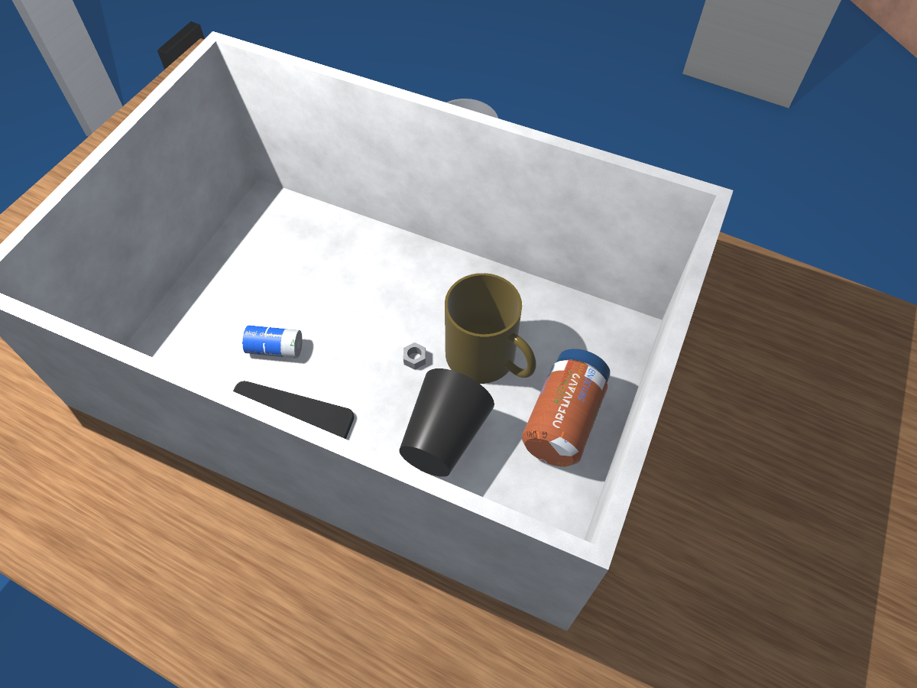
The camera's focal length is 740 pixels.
> Which of the spot at <902, 81> and the nut at <414, 349> is at the front, depth-wise?
The nut at <414, 349>.
> At what distance from the camera does the jar at <567, 408> appear? (Unit: centimetres) Round it.
76 cm.
> Next: the spot at <461, 1> or the battery at <272, 342>, which is closer to the camera?
The battery at <272, 342>.
> The spot at <847, 423> is less than 70 cm from camera, true?
Nope.
> How far is the mug at <484, 315> from me, looking through this camera? (Unit: centimetres) Round it.
87 cm.
> What's the as-the-crow-flies distance from the jar at <567, 408> to the mug at <484, 315>? (Unit: centimetres) Round it.
17 cm.
> distance from camera to the spot at <445, 528>? (Unit: centimetres) Round it.
61 cm.
> Could you figure out which of the spot at <669, 235> and the spot at <515, 4> is farther away?
The spot at <515, 4>.
